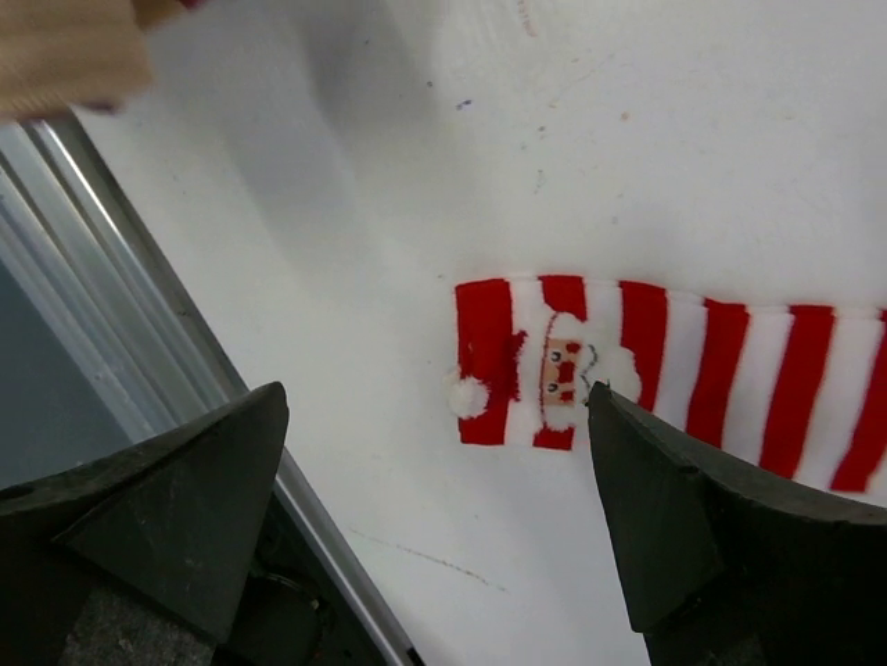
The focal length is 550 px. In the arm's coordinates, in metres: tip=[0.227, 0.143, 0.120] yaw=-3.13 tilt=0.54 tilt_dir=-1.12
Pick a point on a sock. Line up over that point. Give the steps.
Sock: at (780, 385)
Spot straight below the gripper: (500, 286)
Error right in the image ≈ 0.118 m
Error up in the image ≈ -0.030 m
Image right, in the arm's axes = (cos(yaw), sin(yaw)) = (cos(-3.13), sin(-3.13)) = (-1.000, -0.012)
Image up, in the arm's axes = (-sin(yaw), cos(yaw)) = (0.012, -1.000)
Move = error right × image right + error up × image up = 0.118 × (-1.000, -0.012) + (-0.030) × (0.012, -1.000) = (-0.118, 0.029) m
Goal = tip + move = (0.227, 0.143) + (-0.118, 0.029) = (0.109, 0.172) m
Length of the move = √((-0.118)² + 0.029²) = 0.122 m
Lined up before the move (within 0.02 m)? 0.122 ≥ 0.02, so no
